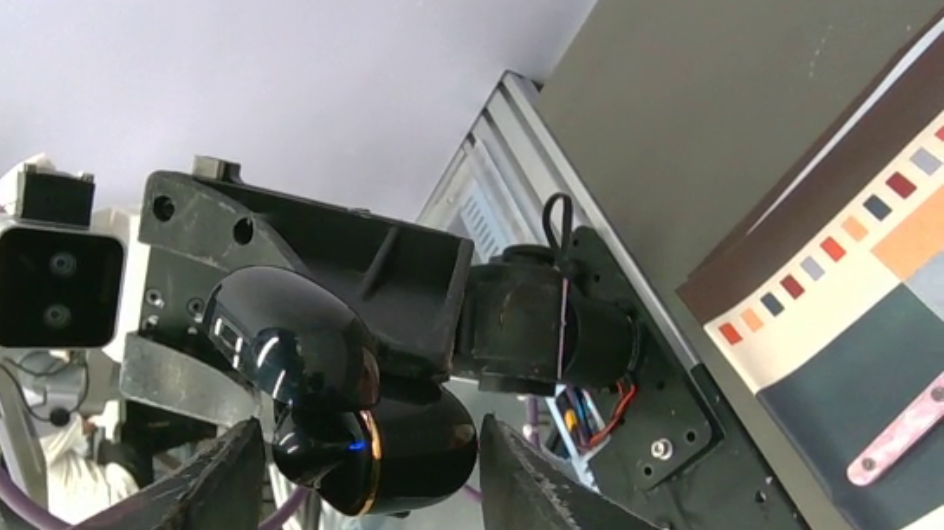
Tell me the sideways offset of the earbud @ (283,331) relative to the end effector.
Roughly 14 millimetres left.
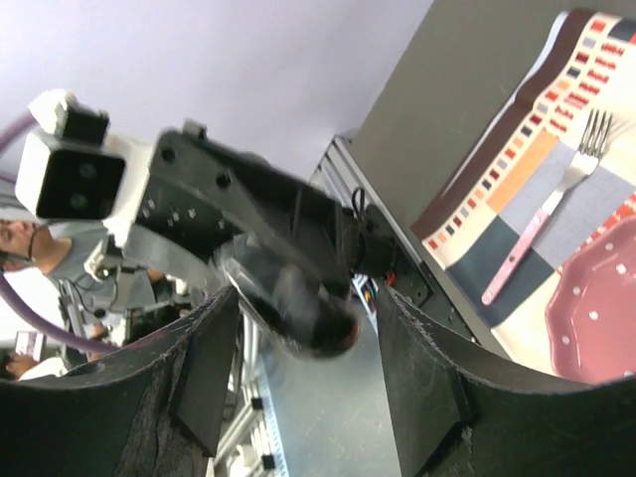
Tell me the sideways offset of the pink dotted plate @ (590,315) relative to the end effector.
Roughly 241 millimetres right.
